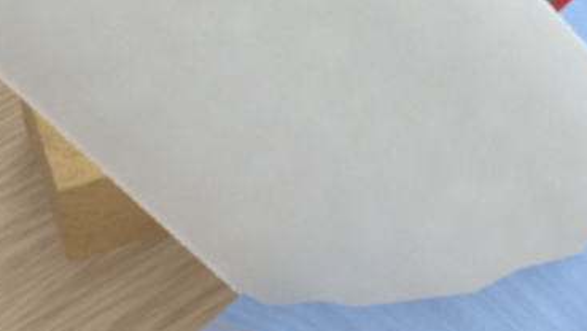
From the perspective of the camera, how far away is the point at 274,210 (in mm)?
240

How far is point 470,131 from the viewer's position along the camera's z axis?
23.8cm

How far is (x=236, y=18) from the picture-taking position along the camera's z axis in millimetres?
226

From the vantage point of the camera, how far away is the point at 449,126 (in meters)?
0.237

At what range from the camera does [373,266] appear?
0.798 ft

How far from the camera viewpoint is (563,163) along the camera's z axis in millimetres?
246

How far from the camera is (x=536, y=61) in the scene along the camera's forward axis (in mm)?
247

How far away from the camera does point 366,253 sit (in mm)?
242
